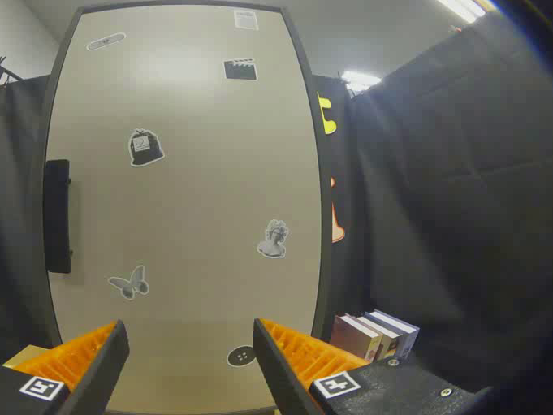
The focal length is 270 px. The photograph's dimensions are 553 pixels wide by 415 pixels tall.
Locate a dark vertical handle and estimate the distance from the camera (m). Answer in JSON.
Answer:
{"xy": [58, 216], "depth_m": 0.220}

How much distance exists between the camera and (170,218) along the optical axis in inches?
10.80

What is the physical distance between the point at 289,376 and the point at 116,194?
10.47 inches

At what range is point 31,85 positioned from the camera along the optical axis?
0.723m

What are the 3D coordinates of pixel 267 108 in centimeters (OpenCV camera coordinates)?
(-0.5, -14.1, 31.4)

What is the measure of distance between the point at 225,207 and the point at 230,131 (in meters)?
0.103

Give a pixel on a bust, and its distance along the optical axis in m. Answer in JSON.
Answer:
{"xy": [273, 239], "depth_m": 0.311}

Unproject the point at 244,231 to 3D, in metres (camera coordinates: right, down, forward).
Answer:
(-0.035, 0.032, 0.301)

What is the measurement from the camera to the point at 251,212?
30.4 cm

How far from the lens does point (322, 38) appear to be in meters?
2.076

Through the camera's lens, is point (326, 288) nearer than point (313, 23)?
Yes

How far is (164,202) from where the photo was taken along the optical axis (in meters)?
0.273

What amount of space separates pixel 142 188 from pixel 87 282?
144 millimetres

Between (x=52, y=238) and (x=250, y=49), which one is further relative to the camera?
(x=250, y=49)

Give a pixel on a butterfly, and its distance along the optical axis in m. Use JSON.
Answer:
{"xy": [130, 283], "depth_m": 0.255}

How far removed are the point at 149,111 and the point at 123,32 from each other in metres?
0.172

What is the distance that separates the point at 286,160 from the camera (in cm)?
31.8

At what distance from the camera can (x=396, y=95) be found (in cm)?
86.5

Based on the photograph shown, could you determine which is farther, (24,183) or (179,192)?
(24,183)

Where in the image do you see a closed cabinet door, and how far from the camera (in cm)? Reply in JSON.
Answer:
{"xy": [188, 209], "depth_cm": 28.1}

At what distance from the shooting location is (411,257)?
822 millimetres
